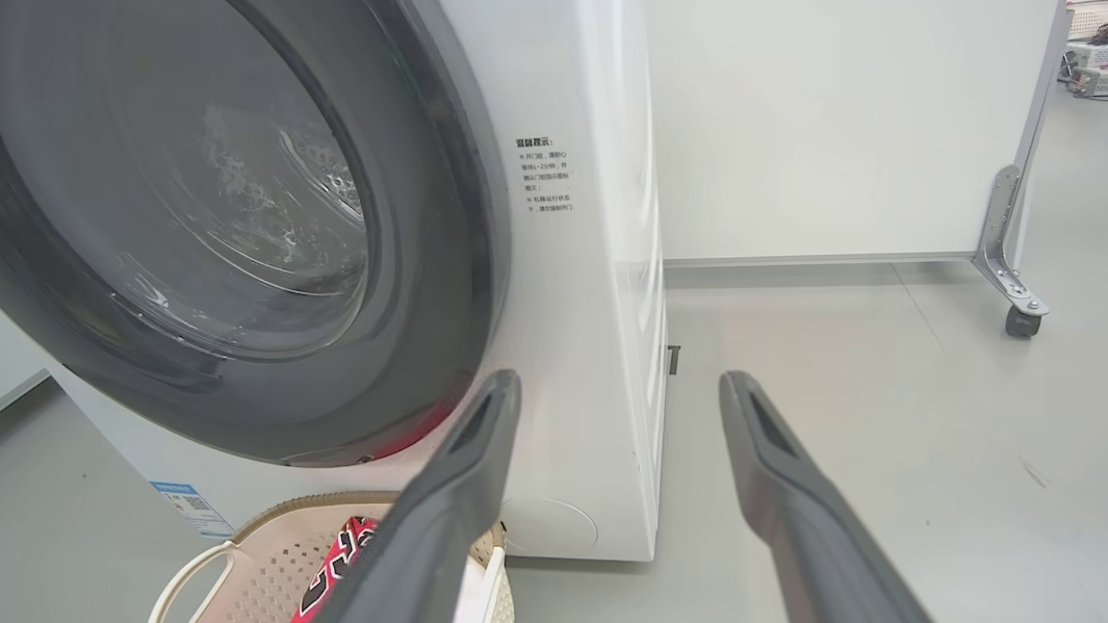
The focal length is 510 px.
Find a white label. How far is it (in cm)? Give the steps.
Location: (542, 159)
Opposite edges: (542, 138), (549, 212)
Size in pixels = sqrt((549 - 542)^2 + (212 - 138)^2) = 74 px
Physical size: about 4.3 cm
Distance from the camera = focal length * physical size / size in pixels = 510 * 4.3 / 74 = 29.6 cm
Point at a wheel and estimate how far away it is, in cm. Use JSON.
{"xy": [1023, 322], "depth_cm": 79.5}
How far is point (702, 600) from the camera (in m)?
0.539
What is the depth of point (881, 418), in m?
0.715
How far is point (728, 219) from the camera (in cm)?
93.3
